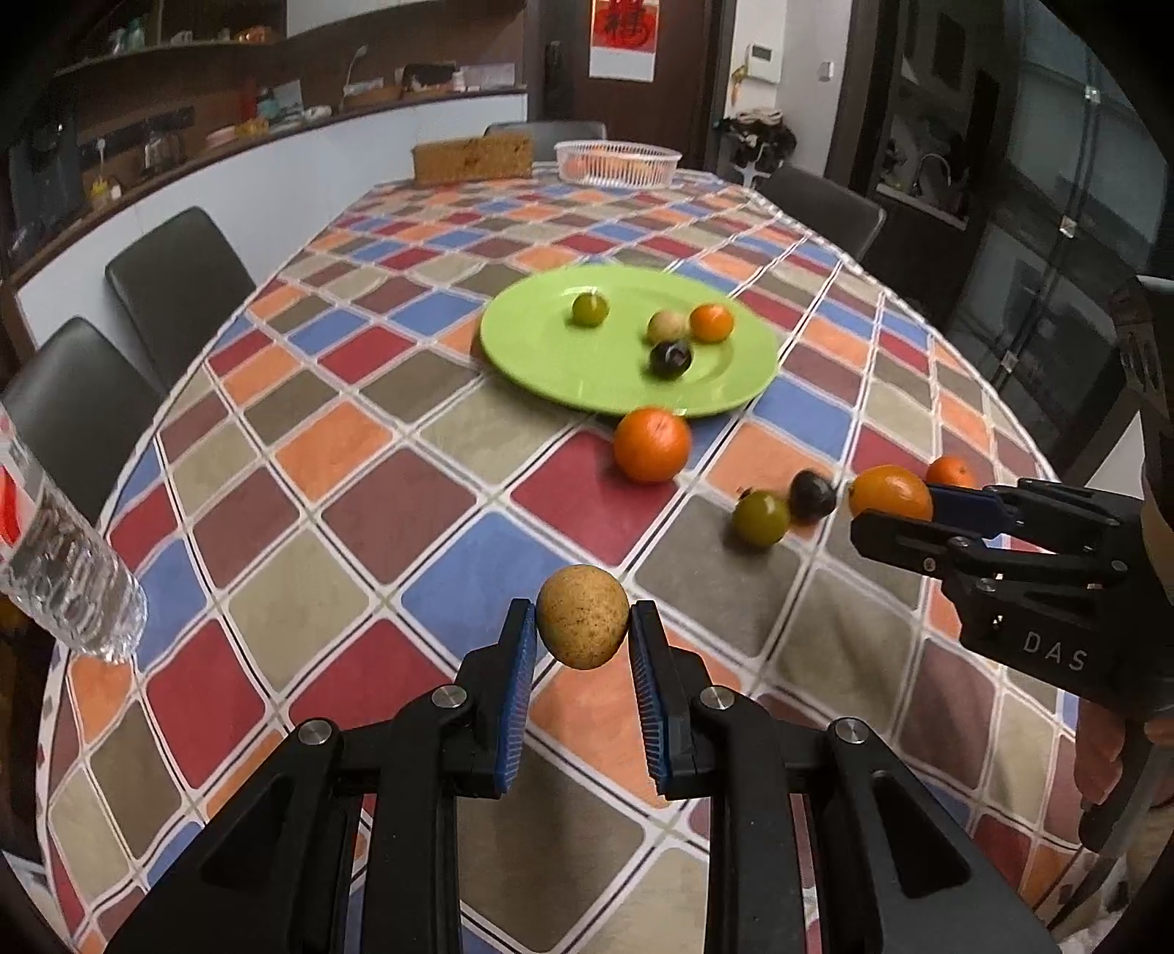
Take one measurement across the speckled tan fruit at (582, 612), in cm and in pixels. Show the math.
Actual size: about 2.9 cm
Opposite edges: (582, 565), (582, 669)
Size in pixels = 669 - 565 = 104 px
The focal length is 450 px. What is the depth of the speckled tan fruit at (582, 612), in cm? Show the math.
Distance from the camera = focal length * actual size / size in pixels = 450 * 2.9 / 104 = 12.5 cm
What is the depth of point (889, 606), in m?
0.197
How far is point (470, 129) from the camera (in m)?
1.377
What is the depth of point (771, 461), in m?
0.259
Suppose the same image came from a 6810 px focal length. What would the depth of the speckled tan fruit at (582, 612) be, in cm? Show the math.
Distance from the camera = focal length * actual size / size in pixels = 6810 * 2.9 / 104 = 189.9 cm
